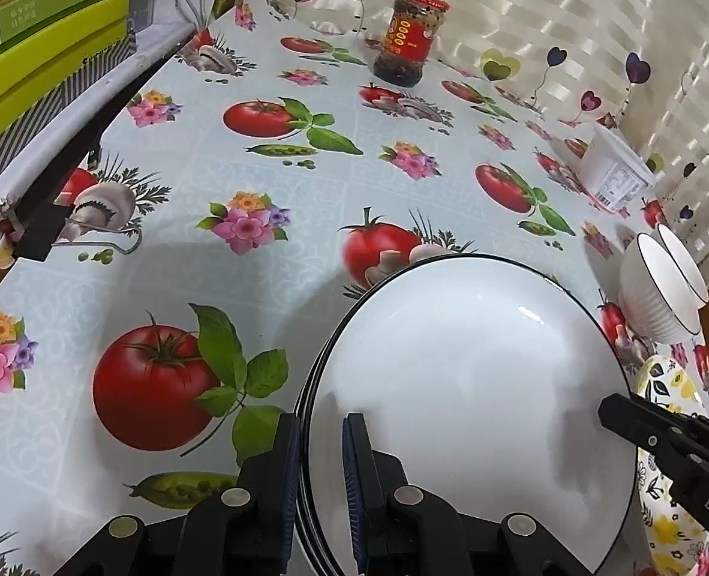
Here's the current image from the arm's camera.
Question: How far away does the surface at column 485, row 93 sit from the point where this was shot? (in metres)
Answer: around 0.545 metres

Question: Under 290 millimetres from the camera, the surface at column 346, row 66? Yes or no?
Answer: no

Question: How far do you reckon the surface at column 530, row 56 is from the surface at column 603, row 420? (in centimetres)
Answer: around 62.5 centimetres

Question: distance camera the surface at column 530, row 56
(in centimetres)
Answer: around 50.7 centimetres

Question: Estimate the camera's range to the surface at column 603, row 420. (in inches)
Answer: around 6.2 inches

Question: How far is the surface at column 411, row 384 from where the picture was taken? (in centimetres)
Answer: around 15.9 centimetres

